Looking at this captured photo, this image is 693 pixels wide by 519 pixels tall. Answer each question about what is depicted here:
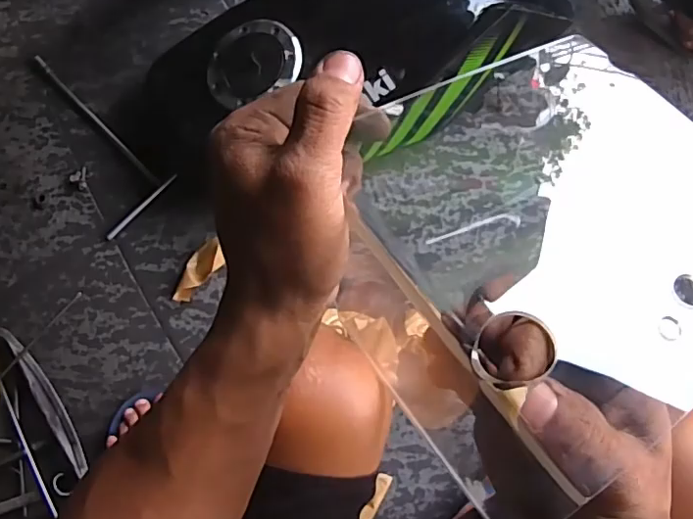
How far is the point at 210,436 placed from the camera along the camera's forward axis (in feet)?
0.87

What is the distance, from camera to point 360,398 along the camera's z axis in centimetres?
34.3

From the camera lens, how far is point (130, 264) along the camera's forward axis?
728 millimetres

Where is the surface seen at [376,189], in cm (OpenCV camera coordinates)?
(3.9, -9.2, 79.7)

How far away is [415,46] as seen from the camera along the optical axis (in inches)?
26.25

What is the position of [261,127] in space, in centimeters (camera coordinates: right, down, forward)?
(-3.8, -5.8, 26.0)

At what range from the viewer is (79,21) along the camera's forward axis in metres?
0.79

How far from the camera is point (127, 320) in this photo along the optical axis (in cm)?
71.2

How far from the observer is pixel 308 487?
332 millimetres

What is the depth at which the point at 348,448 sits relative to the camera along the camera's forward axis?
1.102 feet

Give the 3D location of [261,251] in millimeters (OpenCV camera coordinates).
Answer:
(-35, -3, 250)

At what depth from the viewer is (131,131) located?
76.0 cm
